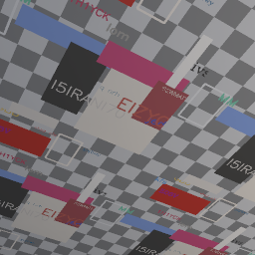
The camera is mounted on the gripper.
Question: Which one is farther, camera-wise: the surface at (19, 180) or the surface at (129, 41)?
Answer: surface at (19, 180)

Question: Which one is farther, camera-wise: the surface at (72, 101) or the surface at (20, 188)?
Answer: surface at (20, 188)

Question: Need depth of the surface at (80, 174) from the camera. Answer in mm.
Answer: 572

